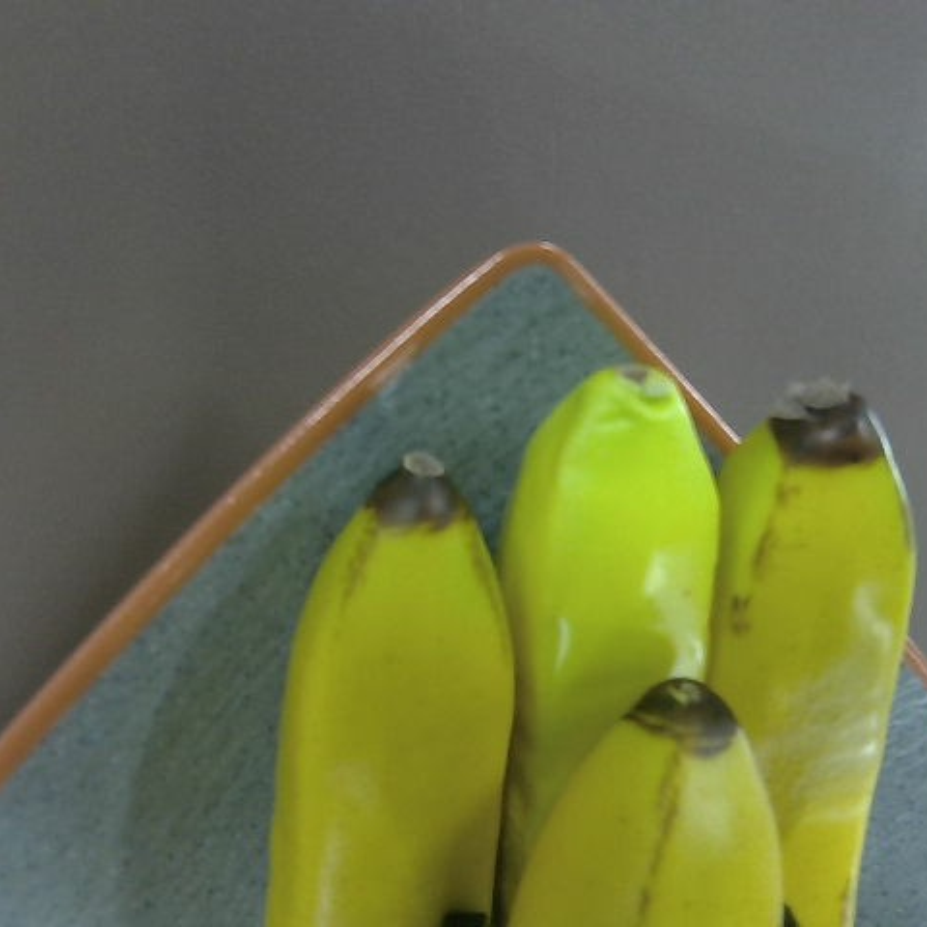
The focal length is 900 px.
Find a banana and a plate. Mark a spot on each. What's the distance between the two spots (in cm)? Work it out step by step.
Banana: at (400, 676), depth ~ 11.4 cm
Plate: at (116, 806), depth ~ 13.9 cm
Difference across the image ~ 5.5 cm
Depth difference = 13.9 - 11.4 = 2.5 cm
Distance = sqrt(difference across the image**2 + depth difference**2) = sqrt(5.5**2 + 2.5**2) = 6.0 cm
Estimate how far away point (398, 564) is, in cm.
11.6
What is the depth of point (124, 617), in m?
0.15
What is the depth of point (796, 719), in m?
0.13
